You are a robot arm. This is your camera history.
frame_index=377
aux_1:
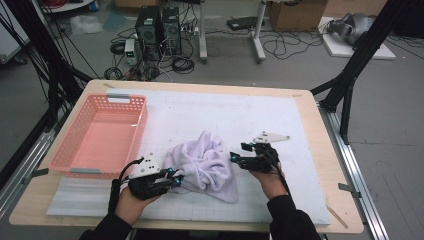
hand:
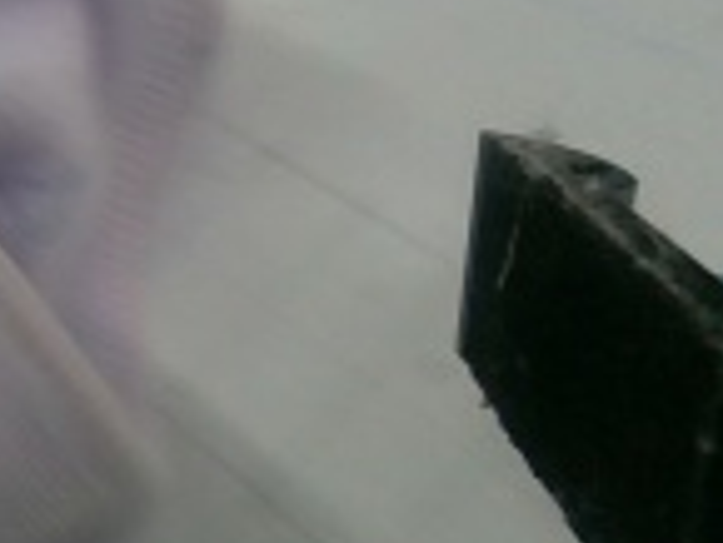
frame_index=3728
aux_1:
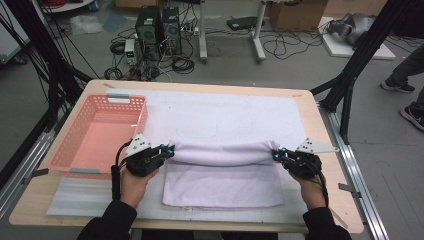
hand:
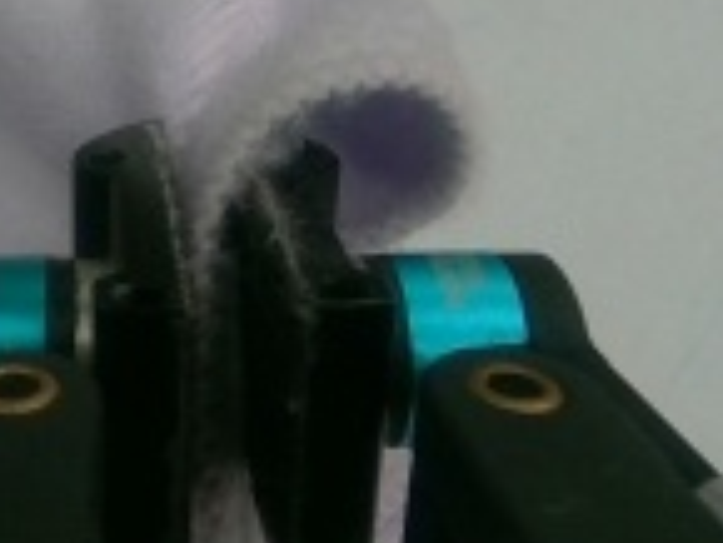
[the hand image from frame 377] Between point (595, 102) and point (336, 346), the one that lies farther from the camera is point (595, 102).
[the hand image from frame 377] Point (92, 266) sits 166 mm from the camera.
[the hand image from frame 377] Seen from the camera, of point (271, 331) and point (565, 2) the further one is point (565, 2).
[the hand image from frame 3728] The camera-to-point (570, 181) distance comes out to 231 mm.
